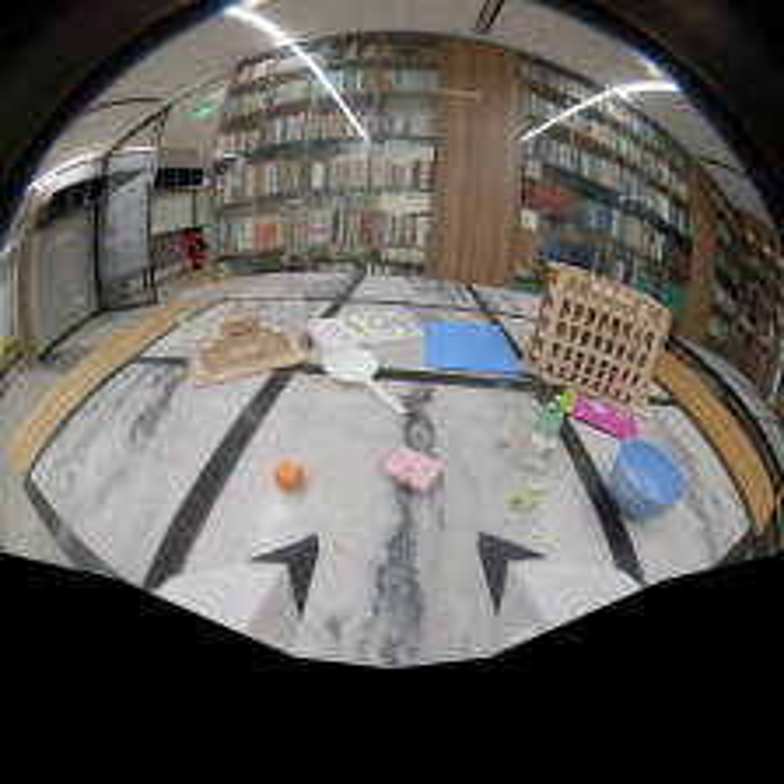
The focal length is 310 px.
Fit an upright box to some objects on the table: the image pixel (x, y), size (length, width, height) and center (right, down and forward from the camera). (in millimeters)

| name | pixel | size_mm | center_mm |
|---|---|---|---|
| orange cube | [288, 477] | [33, 24, 30] | [-130, 112, 362] |
| pink cassette | [404, 467] | [64, 47, 22] | [29, 108, 394] |

